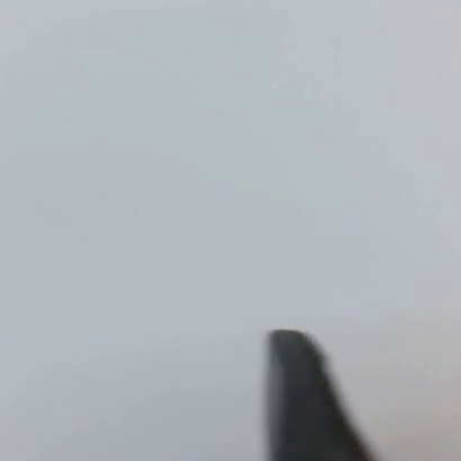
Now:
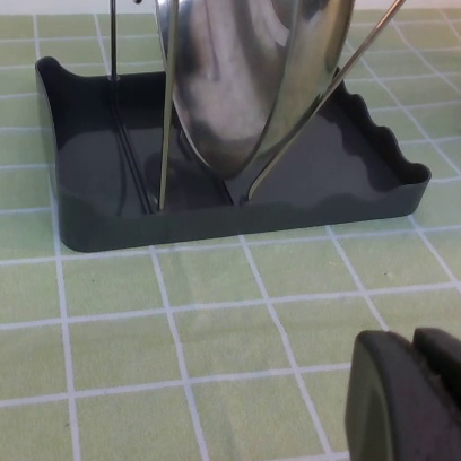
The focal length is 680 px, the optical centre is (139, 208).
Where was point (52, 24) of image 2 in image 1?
out of view
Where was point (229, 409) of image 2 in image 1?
out of view
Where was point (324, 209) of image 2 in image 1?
out of view
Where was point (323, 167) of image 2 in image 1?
out of view
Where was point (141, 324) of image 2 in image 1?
out of view
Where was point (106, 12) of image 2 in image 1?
out of view
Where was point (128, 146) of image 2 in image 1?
out of view
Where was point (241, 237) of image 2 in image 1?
out of view
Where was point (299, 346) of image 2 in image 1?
out of view
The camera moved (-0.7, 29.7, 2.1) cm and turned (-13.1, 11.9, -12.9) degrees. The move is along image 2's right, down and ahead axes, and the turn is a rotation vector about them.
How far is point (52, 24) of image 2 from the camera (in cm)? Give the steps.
Same point in image 1: out of view, so can't triangulate
Depth by eye ~ 60.3 cm
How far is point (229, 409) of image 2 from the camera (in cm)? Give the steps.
Same point in image 1: out of view, so can't triangulate
Depth by eye ~ 29.7 cm
